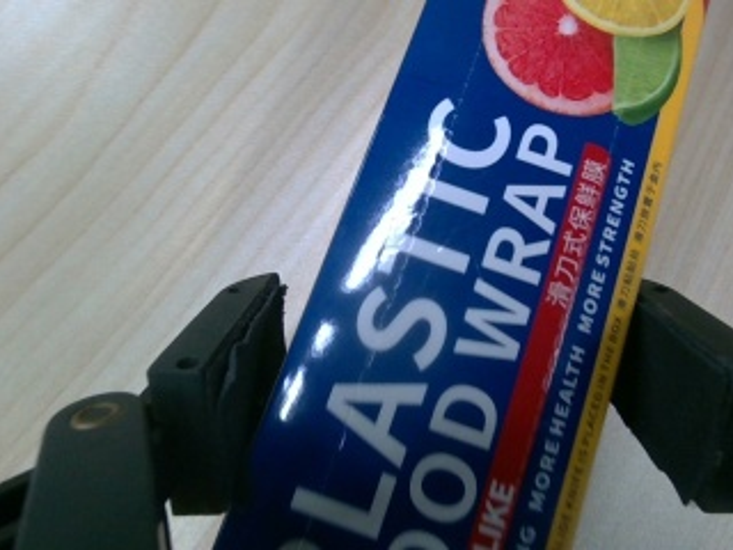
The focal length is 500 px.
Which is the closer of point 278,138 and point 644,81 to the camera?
point 644,81

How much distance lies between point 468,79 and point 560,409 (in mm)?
53

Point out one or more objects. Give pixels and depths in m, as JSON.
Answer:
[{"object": "box", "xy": [470, 299], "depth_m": 0.073}]

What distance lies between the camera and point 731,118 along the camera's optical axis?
0.146 m

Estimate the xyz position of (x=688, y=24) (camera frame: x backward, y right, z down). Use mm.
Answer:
(-79, 54, -42)

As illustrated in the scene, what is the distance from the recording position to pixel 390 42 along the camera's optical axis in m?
0.148

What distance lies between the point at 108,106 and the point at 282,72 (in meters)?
0.049

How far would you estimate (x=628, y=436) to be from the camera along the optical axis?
130 millimetres

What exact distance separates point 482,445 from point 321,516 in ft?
0.081

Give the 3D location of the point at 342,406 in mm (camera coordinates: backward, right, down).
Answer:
(-72, -3, 19)

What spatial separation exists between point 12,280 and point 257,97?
0.081 m

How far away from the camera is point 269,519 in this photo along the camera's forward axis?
0.070 m

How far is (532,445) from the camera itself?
70 mm

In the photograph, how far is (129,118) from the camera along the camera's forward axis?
14.2cm

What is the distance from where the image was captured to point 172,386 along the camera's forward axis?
0.216 feet

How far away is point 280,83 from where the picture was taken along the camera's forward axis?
5.70 inches

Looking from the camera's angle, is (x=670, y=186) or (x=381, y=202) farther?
(x=670, y=186)
